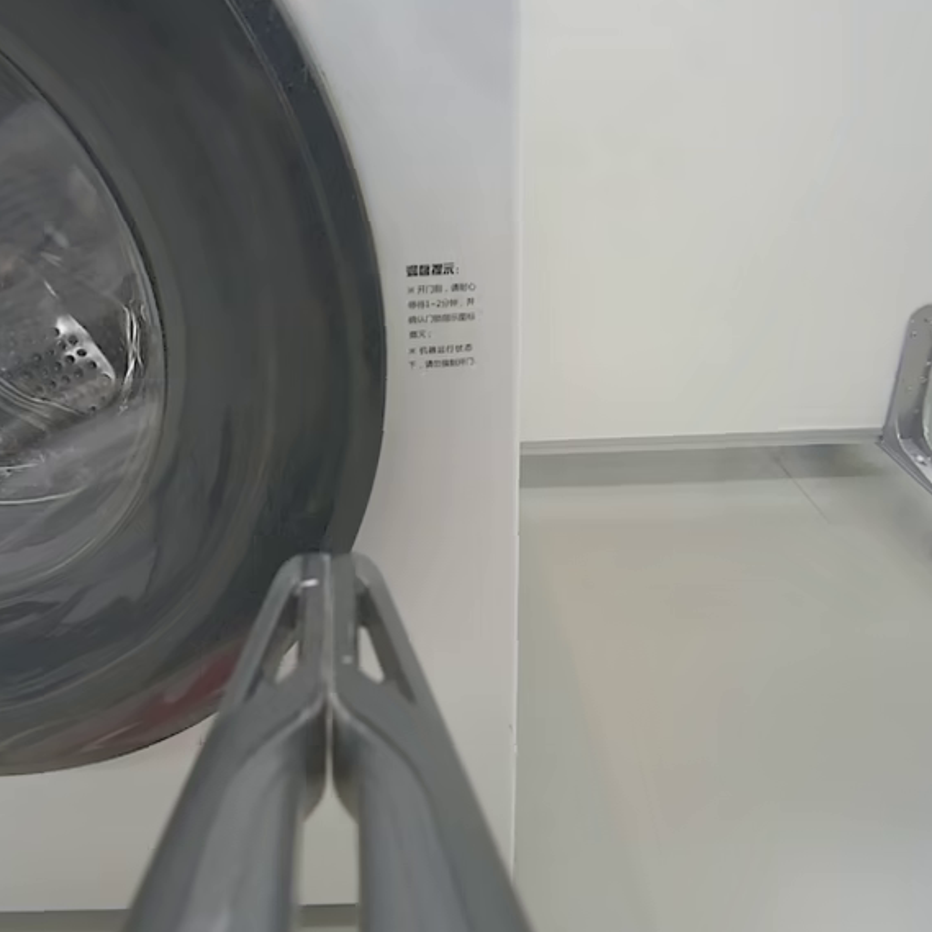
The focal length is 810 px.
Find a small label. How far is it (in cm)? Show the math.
Location: (443, 297)
Edges: (443, 262), (443, 370)
Apparent span = 370 − 262 = 108 px
True span ≈ 4.6 cm
Depth = focal length × true span ÷ apparent span = 810 × 4.6 ÷ 108 = 34.5 cm
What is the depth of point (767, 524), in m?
0.966
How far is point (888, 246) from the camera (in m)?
0.878
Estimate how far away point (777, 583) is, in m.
0.871
